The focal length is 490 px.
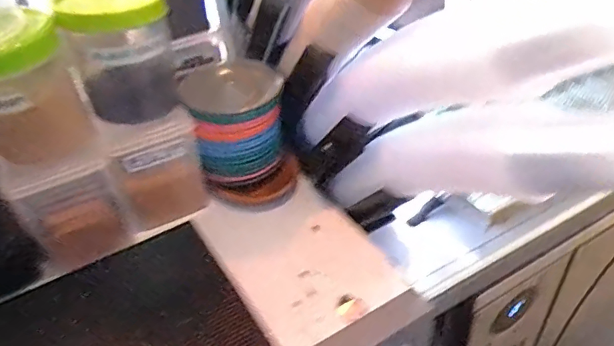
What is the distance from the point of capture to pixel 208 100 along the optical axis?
769 mm

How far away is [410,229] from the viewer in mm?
822

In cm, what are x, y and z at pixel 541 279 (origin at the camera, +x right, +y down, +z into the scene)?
(48.6, 22.0, 96.6)

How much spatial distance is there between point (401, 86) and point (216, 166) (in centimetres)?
34.3

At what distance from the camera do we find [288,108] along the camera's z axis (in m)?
0.753

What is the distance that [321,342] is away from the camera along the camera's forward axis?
58.1cm

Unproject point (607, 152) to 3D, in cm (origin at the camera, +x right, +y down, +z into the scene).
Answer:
(23.7, -1.6, 37.2)

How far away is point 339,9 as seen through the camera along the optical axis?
0.582m

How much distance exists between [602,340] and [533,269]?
2.731 feet

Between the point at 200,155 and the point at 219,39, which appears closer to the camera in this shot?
the point at 200,155

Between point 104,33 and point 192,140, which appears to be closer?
point 104,33

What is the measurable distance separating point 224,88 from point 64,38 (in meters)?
0.221

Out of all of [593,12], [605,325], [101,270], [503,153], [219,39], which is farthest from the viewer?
[605,325]

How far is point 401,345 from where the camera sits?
0.610 meters

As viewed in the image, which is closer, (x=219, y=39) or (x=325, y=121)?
(x=325, y=121)

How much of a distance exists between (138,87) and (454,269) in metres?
0.539

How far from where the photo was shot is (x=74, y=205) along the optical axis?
2.274ft

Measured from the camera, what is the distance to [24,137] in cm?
62.2

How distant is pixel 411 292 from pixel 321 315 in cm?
12.1

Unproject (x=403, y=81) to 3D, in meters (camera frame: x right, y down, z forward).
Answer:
(0.106, -0.099, 0.533)

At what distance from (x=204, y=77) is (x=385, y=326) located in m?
0.439

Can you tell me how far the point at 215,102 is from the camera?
2.547ft

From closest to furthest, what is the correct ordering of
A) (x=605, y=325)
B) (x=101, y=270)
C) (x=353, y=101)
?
(x=353, y=101)
(x=101, y=270)
(x=605, y=325)
